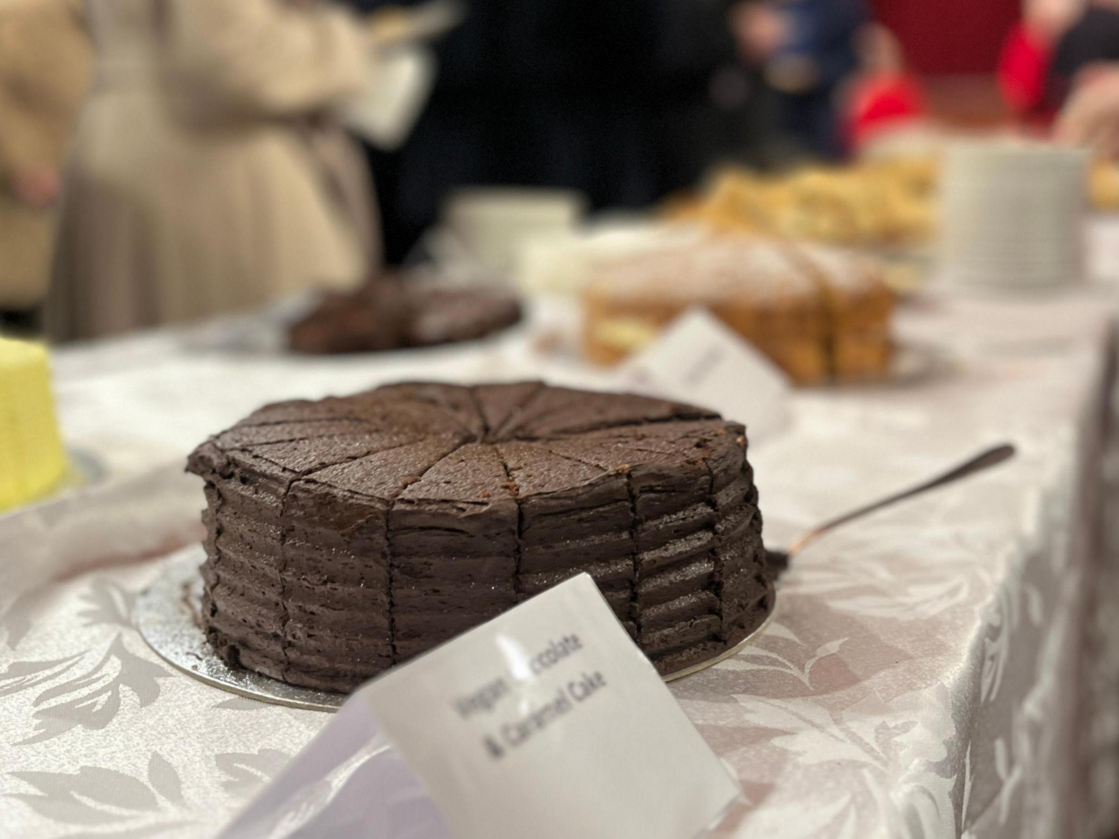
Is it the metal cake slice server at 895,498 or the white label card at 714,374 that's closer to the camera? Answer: The metal cake slice server is nearer the lens.
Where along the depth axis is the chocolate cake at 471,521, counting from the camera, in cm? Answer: It's roughly 69.8 cm from the lens.
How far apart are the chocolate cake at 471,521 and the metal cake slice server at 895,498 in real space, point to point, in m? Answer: roughly 0.287 m
